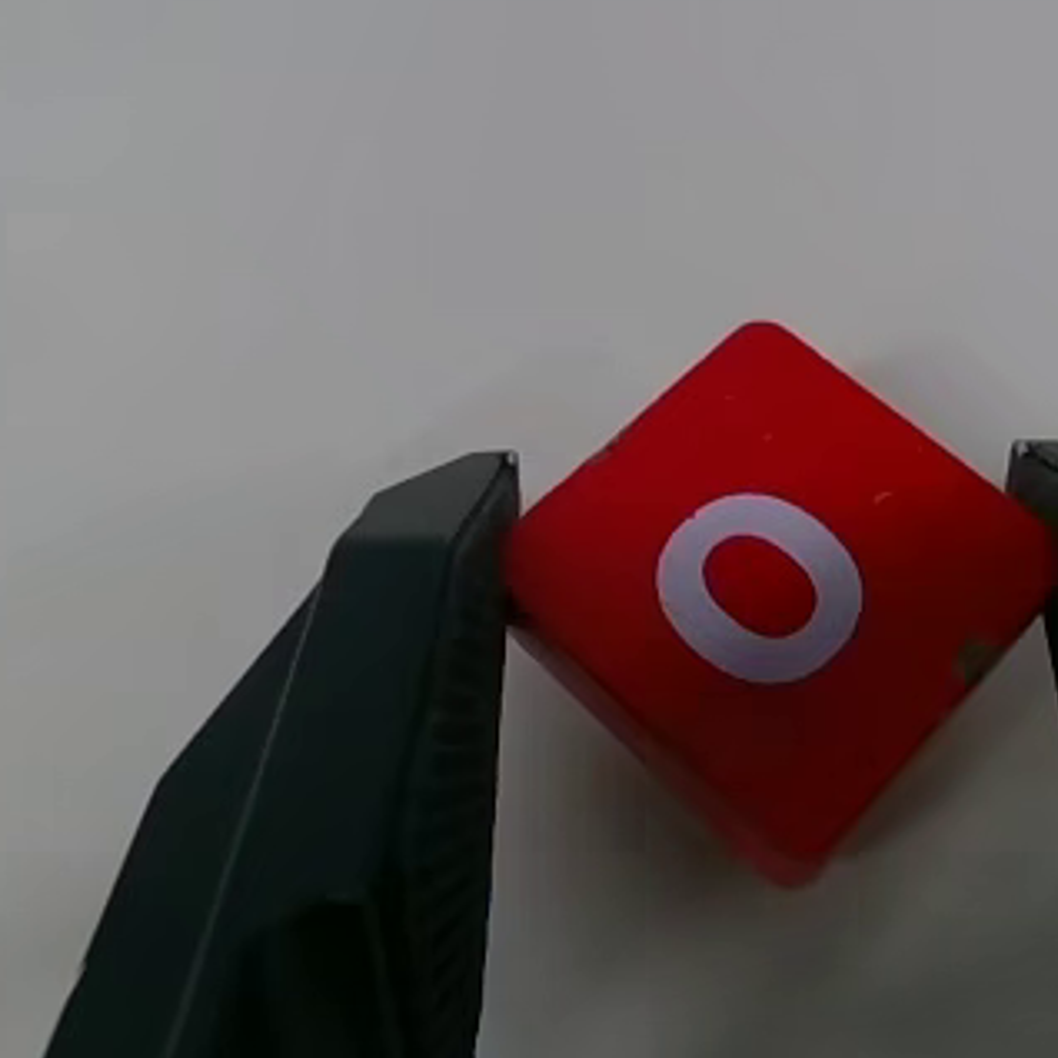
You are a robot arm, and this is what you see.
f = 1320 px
To grasp the red block, the gripper must open about 3 cm.
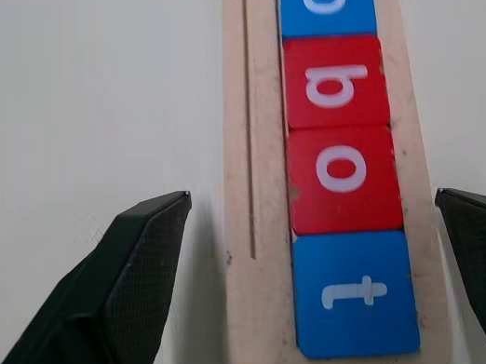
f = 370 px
To grasp the blue block seen at (363, 316), the gripper must open about 3 cm.
